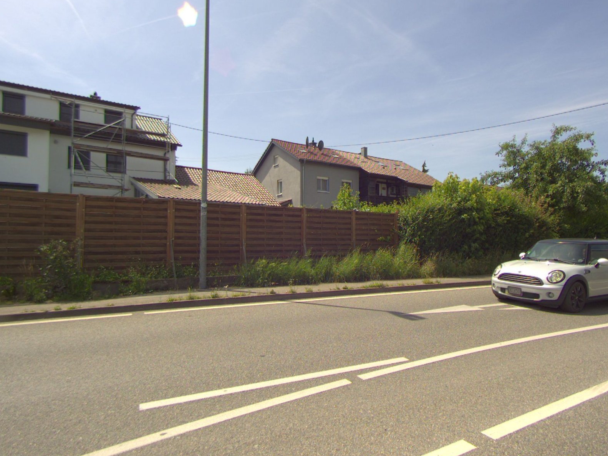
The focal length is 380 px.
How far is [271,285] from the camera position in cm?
915

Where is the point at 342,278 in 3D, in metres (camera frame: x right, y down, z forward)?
(1.06, 1.33, 10.45)

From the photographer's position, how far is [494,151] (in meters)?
18.7

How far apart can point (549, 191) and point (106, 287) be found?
17.8m

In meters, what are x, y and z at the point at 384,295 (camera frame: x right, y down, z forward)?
(1.84, 1.49, 8.68)

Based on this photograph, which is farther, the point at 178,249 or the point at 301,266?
the point at 301,266

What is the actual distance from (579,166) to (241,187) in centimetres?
1966

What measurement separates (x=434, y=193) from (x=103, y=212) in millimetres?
10277

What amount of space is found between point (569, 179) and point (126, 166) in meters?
23.8

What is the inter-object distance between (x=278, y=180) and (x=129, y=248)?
91.0 ft

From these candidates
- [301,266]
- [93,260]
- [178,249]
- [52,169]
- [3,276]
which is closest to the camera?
[3,276]

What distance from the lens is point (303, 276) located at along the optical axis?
33.0 feet

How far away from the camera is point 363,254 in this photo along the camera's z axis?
11.2 m

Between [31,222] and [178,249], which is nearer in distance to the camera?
[31,222]

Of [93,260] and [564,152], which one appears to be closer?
[93,260]

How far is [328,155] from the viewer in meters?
35.4

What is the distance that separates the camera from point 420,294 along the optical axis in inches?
343

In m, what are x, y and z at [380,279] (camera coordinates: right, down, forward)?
(2.06, 1.35, 10.18)

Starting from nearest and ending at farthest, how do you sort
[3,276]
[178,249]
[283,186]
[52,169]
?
[3,276] → [178,249] → [52,169] → [283,186]

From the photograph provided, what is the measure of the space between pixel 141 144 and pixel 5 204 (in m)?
17.8

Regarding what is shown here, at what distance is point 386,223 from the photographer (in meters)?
12.9

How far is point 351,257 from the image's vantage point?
35.3 ft

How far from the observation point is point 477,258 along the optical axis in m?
13.3
